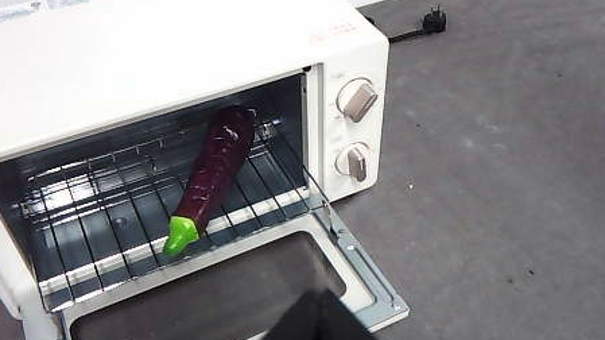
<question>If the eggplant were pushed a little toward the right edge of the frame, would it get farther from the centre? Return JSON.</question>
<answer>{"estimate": "no"}</answer>
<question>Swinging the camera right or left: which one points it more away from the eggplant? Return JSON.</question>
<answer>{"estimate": "right"}</answer>
